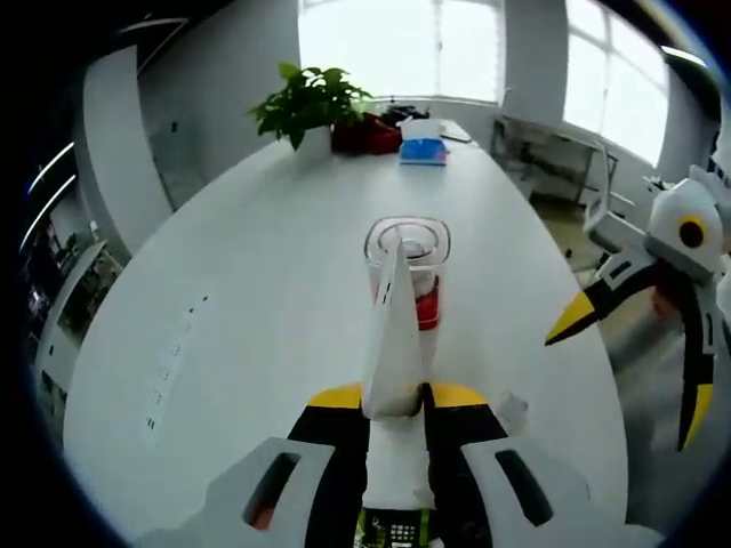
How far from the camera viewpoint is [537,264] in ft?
1.07

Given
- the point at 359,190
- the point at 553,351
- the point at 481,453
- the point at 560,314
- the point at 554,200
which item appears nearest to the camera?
the point at 481,453

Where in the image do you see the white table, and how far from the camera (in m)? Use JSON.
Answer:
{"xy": [229, 297], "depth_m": 0.305}

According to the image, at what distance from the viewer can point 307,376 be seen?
22.6 centimetres

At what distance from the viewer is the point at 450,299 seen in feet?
0.95

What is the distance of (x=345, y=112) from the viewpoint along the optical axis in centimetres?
64.6

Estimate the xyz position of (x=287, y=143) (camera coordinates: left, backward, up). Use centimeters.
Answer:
(56.7, -108.7, 76.4)

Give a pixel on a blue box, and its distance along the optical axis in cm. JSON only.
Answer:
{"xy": [423, 148], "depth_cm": 59.9}

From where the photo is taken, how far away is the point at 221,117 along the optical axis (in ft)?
4.96

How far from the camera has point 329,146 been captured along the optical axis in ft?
2.38

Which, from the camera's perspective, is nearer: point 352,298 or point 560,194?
point 352,298

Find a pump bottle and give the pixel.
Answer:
(394,383)

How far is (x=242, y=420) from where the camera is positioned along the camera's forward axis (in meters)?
0.18

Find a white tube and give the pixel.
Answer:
(394, 331)

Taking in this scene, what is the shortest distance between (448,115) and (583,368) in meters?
2.06

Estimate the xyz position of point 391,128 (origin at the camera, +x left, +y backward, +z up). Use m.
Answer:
(-0.004, -0.688, 0.509)

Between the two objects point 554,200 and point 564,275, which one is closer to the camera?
point 564,275

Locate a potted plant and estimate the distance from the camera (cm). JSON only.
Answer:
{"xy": [306, 105], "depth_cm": 54.5}

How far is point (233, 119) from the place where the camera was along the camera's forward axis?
1.56 meters

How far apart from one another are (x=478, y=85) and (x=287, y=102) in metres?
1.79

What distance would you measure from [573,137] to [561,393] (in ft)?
8.05

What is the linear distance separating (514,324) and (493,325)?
2.8cm
